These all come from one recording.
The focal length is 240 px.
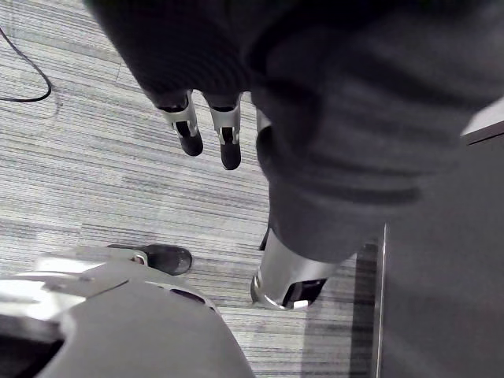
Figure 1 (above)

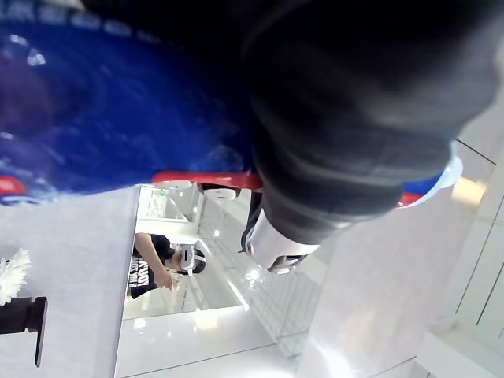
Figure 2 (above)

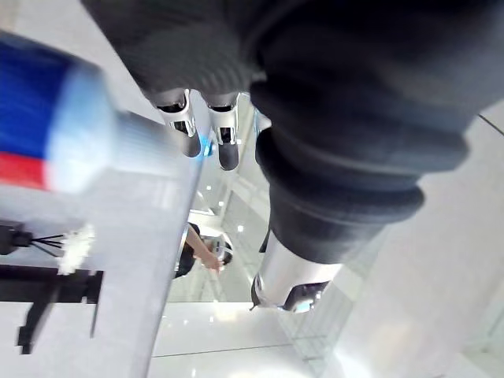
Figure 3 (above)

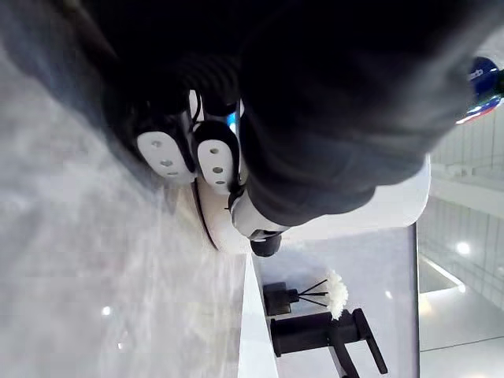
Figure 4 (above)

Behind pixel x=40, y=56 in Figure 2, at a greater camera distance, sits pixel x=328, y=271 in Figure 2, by 0.826 meters.
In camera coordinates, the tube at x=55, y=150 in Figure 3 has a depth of 0.092 meters.
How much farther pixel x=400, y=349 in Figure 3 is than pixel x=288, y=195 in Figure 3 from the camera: 1.093 meters.
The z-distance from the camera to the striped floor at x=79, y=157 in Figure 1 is 0.518 meters.
